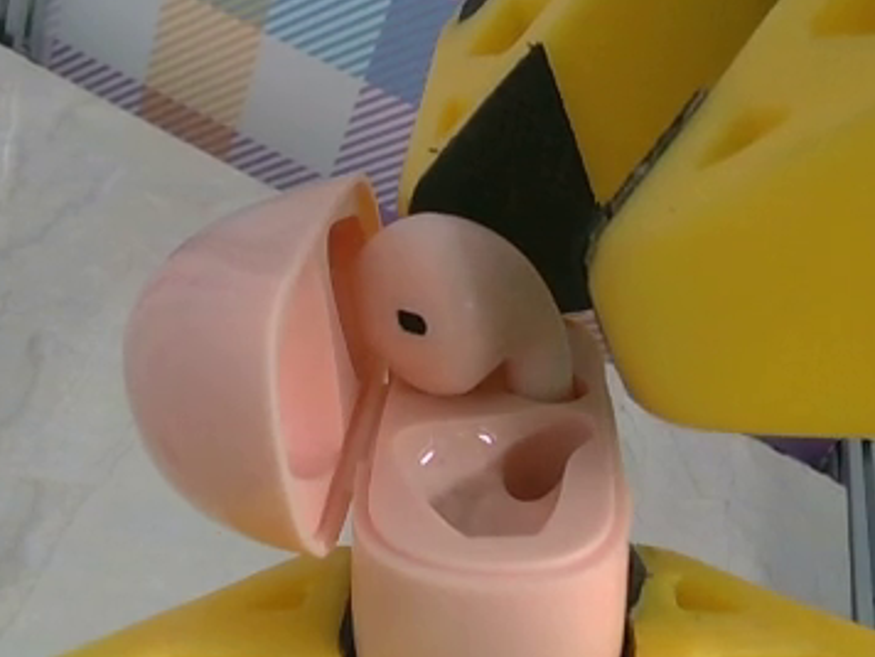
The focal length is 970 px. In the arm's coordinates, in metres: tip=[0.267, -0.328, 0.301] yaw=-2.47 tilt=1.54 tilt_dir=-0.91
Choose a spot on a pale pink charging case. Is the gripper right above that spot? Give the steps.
Pale pink charging case: pixel (485, 609)
Going straight down, the gripper lands at: (490, 605)
Offset right in the picture ≈ -0.010 m
Offset up in the picture ≈ -0.022 m
Picture right, in the arm's axes = (cos(yaw), sin(yaw)) = (cos(-2.47), sin(-2.47)) = (-0.783, -0.622)
Picture up, in the arm's axes = (-sin(yaw), cos(yaw)) = (0.622, -0.783)
Move = offset right × picture right + offset up × picture up = -0.010 × (-0.783, -0.622) + (-0.022) × (0.622, -0.783) = (-0.006, 0.023) m
Target = tip + move = (0.267, -0.328) + (-0.006, 0.023) = (0.261, -0.305) m
Distance to move = √((-0.006)² + 0.023²) = 0.024 m
Lined up (within 0.02 m)? 0.024 ≥ 0.02, so no
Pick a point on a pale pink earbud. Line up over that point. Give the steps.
Pale pink earbud: pixel (451, 313)
Going straight down, the gripper lands at: (490, 605)
Offset right in the picture ≈ -0.014 m
Offset up in the picture ≈ 0.001 m
Picture right, in the arm's axes = (cos(yaw), sin(yaw)) = (cos(-2.47), sin(-2.47)) = (-0.783, -0.622)
Picture up, in the arm's axes = (-sin(yaw), cos(yaw)) = (0.622, -0.783)
Move = offset right × picture right + offset up × picture up = -0.014 × (-0.783, -0.622) + 0.001 × (0.622, -0.783) = (0.012, 0.008) m
Target = tip + move = (0.267, -0.328) + (0.012, 0.008) = (0.279, -0.320) m
Distance to move = √(0.012² + 0.008²) = 0.014 m
Already lined up (within 0.02 m)? 0.014 < 0.02, so yes
